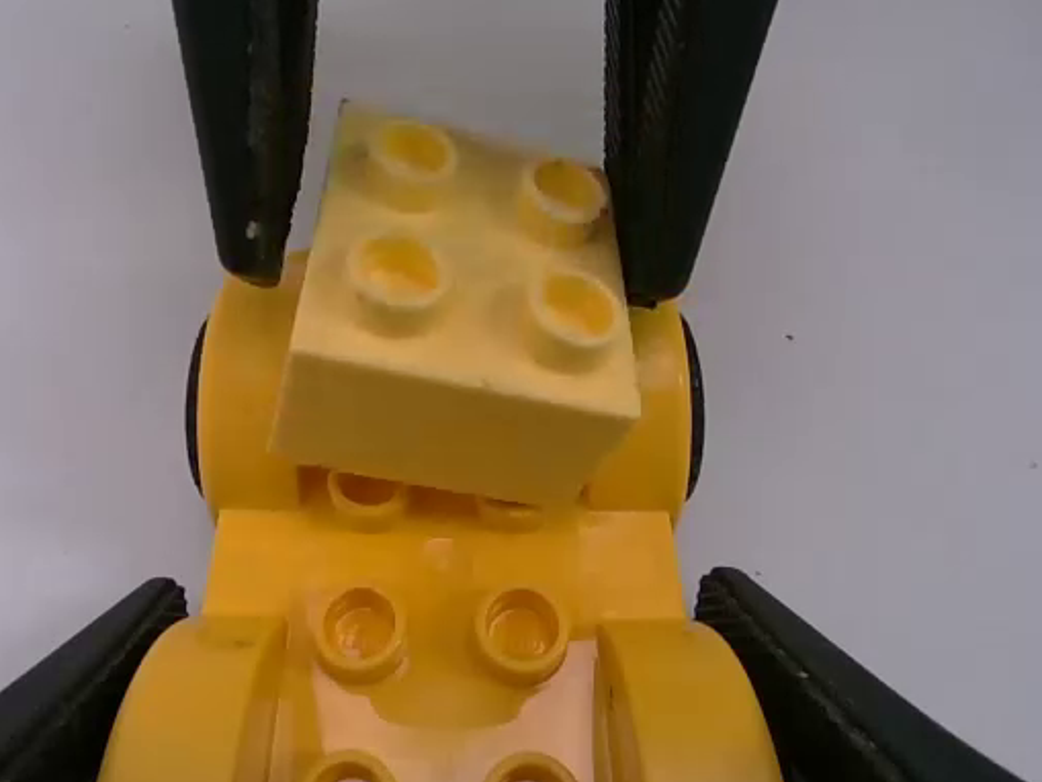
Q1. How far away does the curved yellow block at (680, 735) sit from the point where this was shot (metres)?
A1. 0.068m

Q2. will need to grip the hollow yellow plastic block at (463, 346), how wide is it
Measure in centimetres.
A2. 3.2cm

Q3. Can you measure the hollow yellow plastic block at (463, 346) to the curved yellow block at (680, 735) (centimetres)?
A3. 3.8cm

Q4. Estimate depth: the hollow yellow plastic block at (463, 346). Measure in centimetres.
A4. 7.3cm

